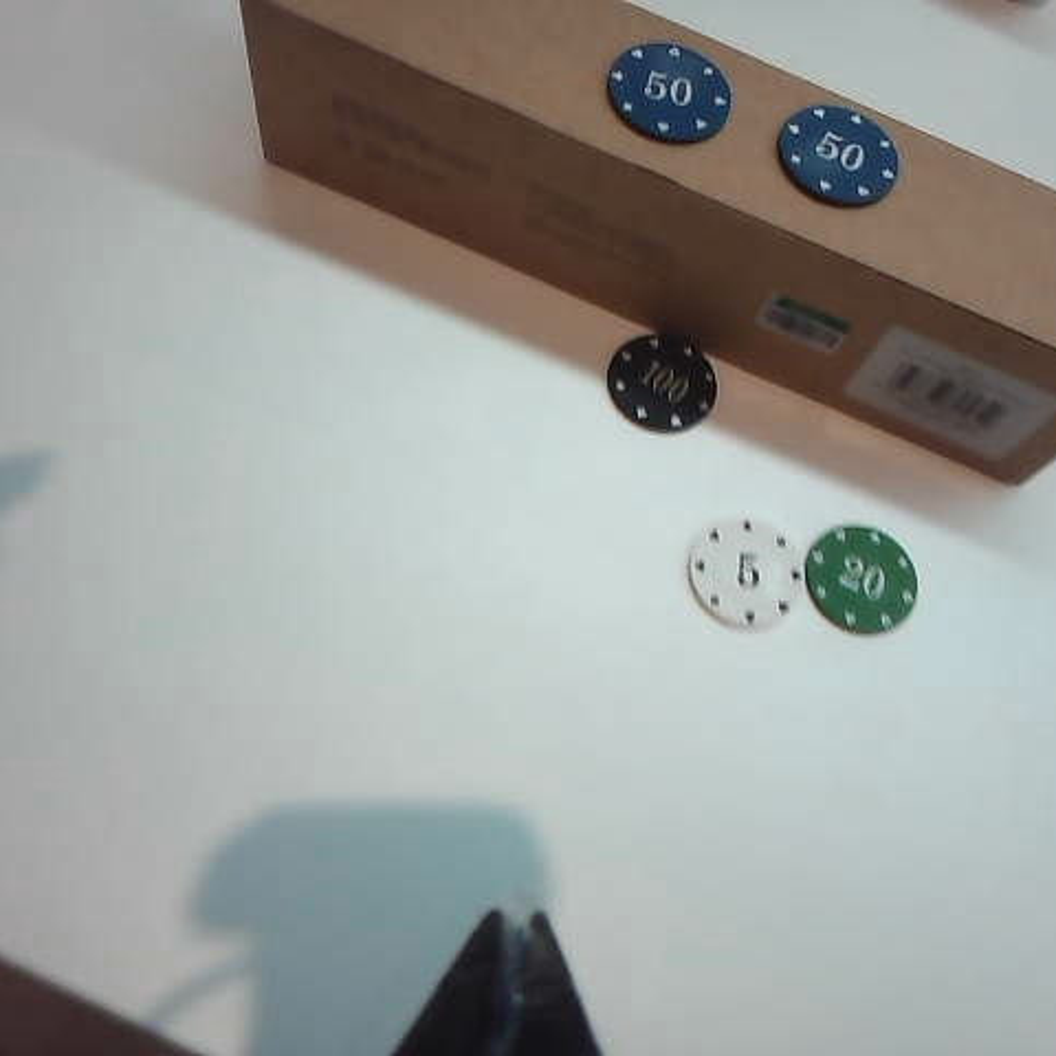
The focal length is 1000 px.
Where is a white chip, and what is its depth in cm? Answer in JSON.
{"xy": [744, 573], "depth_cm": 32.4}
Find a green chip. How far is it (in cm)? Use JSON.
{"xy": [861, 577], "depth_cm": 33.1}
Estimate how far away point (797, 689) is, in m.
0.313
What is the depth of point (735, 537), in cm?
32.7
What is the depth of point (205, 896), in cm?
25.8
